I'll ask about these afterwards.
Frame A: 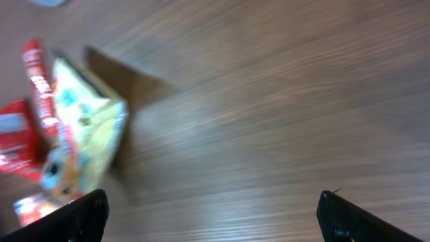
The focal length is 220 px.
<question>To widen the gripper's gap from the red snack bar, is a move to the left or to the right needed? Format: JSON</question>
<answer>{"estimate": "right"}</answer>
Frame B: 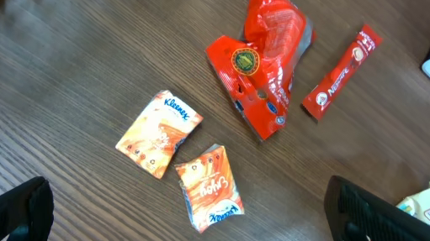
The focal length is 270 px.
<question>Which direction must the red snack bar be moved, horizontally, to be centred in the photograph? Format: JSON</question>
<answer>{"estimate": "left"}</answer>
